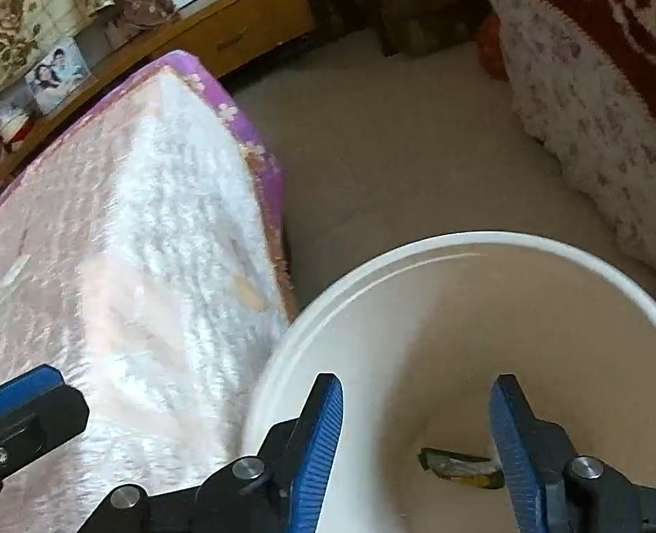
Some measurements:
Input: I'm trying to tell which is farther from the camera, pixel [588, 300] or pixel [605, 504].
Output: pixel [588, 300]
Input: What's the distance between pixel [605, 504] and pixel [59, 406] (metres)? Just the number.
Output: 0.164
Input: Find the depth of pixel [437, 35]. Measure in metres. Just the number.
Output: 1.133
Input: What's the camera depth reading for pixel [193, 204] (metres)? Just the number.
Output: 0.451
